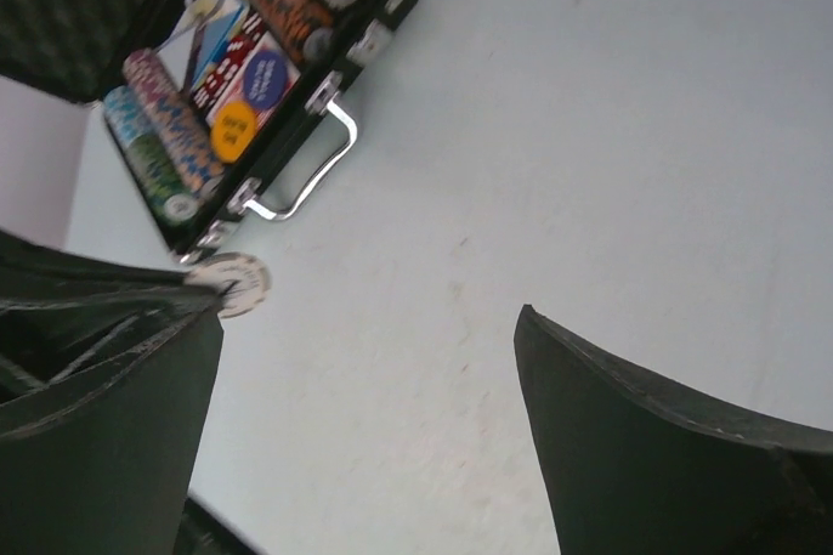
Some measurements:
To be level with the blue round button at column 265, row 84, the gripper must still advance 28 cm.
Relative to my fingers, the blue round button at column 265, row 84 is on my left.
